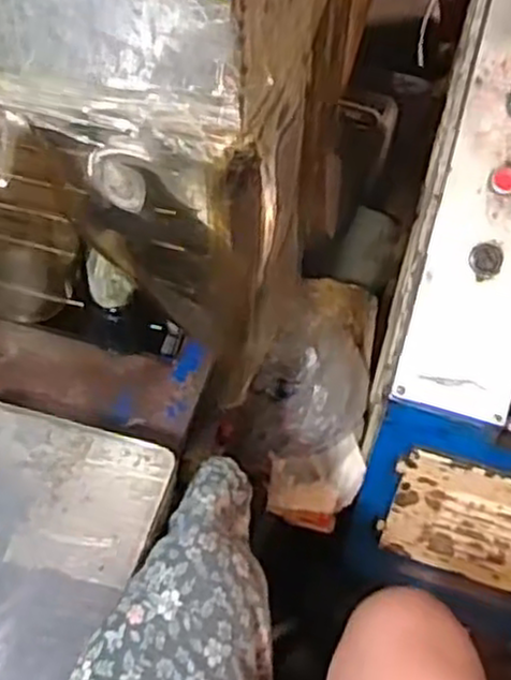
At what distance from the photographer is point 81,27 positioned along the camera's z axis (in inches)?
20.30

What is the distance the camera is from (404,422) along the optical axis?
0.94 meters

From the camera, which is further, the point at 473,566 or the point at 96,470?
the point at 473,566

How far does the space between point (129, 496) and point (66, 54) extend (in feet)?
1.22

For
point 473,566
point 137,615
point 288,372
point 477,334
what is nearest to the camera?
point 137,615

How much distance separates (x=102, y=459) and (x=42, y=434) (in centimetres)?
6.2

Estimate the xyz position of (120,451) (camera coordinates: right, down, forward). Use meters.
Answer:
(-0.123, 0.099, 0.723)

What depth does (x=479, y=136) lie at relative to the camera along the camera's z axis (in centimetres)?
87.6

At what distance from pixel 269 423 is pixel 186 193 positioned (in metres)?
0.75

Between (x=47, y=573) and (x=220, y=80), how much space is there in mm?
418

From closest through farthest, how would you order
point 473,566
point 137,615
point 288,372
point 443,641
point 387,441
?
1. point 137,615
2. point 443,641
3. point 387,441
4. point 473,566
5. point 288,372

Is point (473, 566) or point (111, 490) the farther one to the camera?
point (473, 566)

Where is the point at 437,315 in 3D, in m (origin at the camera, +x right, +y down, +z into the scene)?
(0.204, -0.029, 0.902)

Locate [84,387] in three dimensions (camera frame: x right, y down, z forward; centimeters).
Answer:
(-18.6, 5.0, 85.3)

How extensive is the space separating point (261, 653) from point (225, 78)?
0.44 meters

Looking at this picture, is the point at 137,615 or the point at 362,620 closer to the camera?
the point at 137,615

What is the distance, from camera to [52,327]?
2.987ft

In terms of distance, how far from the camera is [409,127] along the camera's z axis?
6.168 feet

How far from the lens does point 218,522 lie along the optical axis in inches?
27.10

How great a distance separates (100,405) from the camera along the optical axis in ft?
2.73

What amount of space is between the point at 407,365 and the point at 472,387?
2.91 inches

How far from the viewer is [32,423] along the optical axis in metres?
0.73

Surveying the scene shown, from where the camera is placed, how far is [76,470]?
707mm
